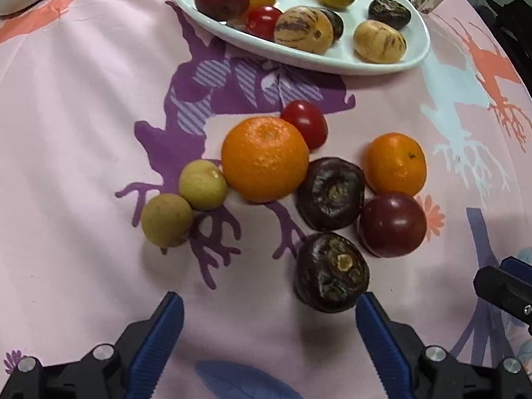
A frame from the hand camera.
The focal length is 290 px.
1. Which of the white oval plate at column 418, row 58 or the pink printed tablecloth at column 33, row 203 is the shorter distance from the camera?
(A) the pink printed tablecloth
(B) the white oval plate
A
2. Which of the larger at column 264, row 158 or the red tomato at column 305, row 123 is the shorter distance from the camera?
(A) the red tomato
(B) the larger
B
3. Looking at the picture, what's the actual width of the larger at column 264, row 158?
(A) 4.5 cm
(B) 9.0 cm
A
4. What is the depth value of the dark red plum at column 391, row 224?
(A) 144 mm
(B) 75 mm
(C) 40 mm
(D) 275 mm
A
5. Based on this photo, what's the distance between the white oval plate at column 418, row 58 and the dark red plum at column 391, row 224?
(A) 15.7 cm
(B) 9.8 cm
A
